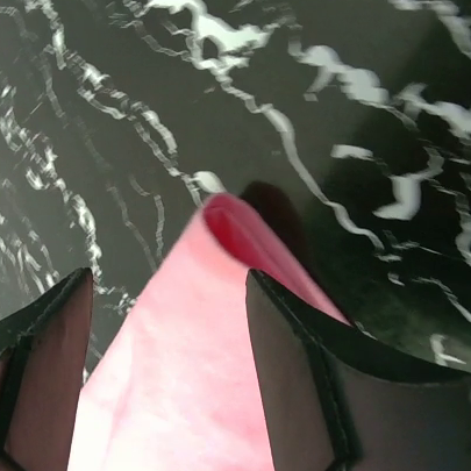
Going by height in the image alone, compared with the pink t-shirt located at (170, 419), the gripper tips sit higher.
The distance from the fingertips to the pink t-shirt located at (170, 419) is 16.0 cm.
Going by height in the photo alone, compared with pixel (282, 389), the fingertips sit higher.
